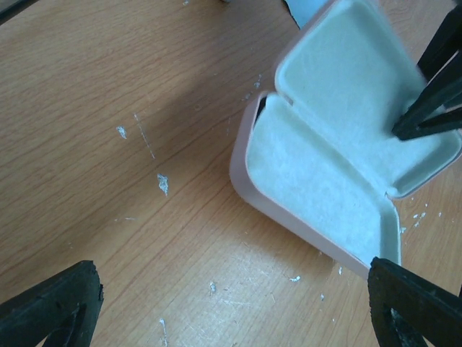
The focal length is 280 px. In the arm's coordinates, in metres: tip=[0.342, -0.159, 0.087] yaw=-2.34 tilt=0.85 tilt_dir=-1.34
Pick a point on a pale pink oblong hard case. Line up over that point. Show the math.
Pale pink oblong hard case: at (246, 188)
Where the gripper would land: (160, 266)
Gap right in the image ~ 0.027 m
Gap up in the image ~ 0.038 m
Image right, in the arm's axes = (cos(yaw), sin(yaw)) = (cos(-2.34), sin(-2.34)) = (-0.696, -0.718)
Image up, in the arm's axes = (-sin(yaw), cos(yaw)) = (0.718, -0.696)
Move = gap right * image right + gap up * image up = 0.027 * (-0.696, -0.718) + 0.038 * (0.718, -0.696) = (0.008, -0.046) m
New position = tip + move = (0.342, -0.159) + (0.008, -0.046) = (0.350, -0.205) m
Distance to move = sqrt(0.008**2 + (-0.046)**2) = 0.047 m
Lined up to begin with (within 0.02 m)? 0.047 >= 0.02, so no
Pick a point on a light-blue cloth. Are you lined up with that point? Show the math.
Light-blue cloth: at (300, 14)
Where the gripper would land: (160, 266)
Gap right in the image ~ 0.125 m
Gap up in the image ~ 0.231 m
Image right, in the arm's axes = (cos(yaw), sin(yaw)) = (cos(-2.34), sin(-2.34)) = (-0.696, -0.718)
Image up, in the arm's axes = (-sin(yaw), cos(yaw)) = (0.718, -0.696)
Move = gap right * image right + gap up * image up = 0.125 * (-0.696, -0.718) + 0.231 * (0.718, -0.696) = (0.079, -0.251) m
New position = tip + move = (0.342, -0.159) + (0.079, -0.251) = (0.421, -0.410) m
Distance to move = sqrt(0.079**2 + (-0.251)**2) = 0.263 m
Lined up (within 0.02 m)? 0.263 >= 0.02, so no
